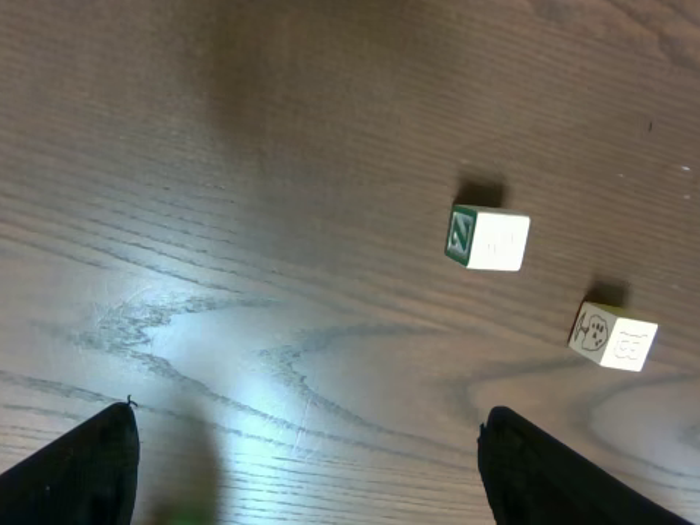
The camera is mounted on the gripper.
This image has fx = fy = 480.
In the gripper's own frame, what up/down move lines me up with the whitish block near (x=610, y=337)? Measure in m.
0.084 m down
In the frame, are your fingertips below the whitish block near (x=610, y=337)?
yes
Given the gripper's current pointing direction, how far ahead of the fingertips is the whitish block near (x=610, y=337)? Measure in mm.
152 mm
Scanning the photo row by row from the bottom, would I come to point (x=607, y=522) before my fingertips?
yes
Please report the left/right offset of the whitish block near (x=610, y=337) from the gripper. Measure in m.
0.171 m to the right
